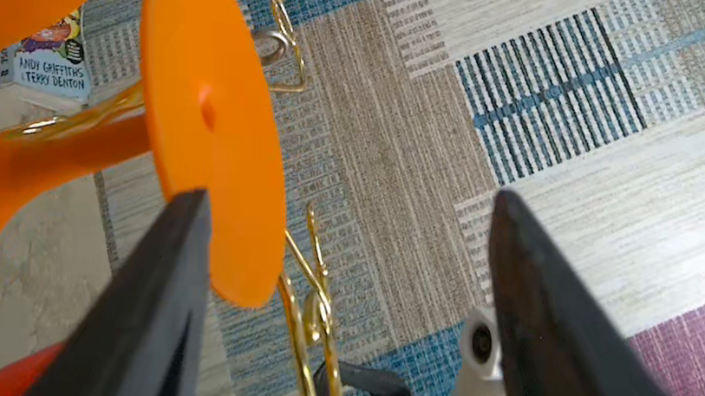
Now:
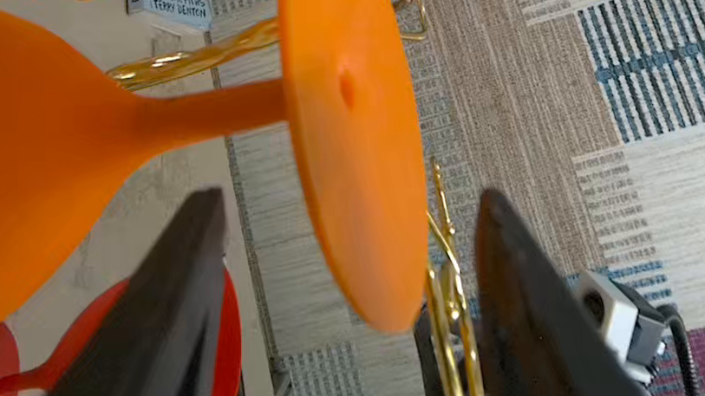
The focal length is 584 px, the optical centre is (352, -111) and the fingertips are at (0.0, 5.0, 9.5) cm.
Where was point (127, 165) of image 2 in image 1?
[2, 211]
